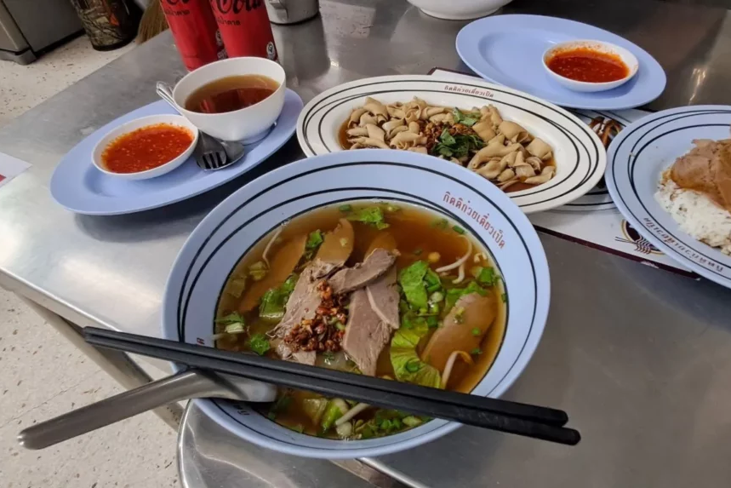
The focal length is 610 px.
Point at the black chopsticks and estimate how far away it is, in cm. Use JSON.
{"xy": [353, 385], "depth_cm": 29.5}
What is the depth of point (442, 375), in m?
0.366
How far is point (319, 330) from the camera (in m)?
0.385
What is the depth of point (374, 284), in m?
0.414
